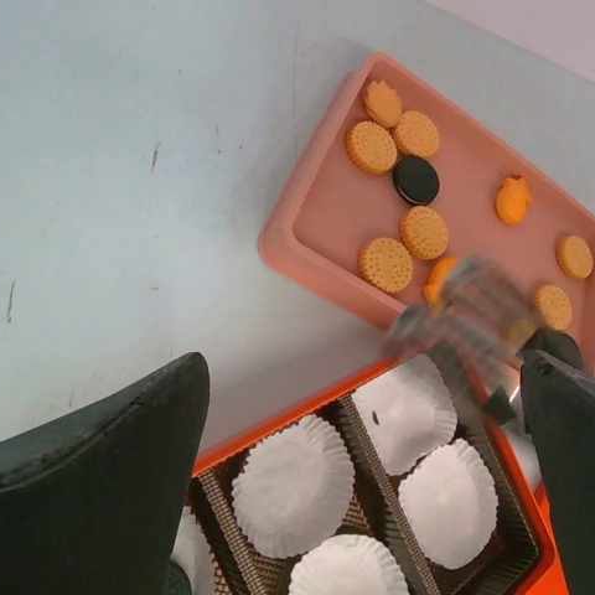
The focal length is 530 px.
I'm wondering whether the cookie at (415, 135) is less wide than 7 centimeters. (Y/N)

Y

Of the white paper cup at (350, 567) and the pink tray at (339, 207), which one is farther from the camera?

The pink tray

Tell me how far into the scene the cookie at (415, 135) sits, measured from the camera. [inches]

19.3 inches

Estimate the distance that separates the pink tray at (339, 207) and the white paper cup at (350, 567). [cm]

27.3 centimeters

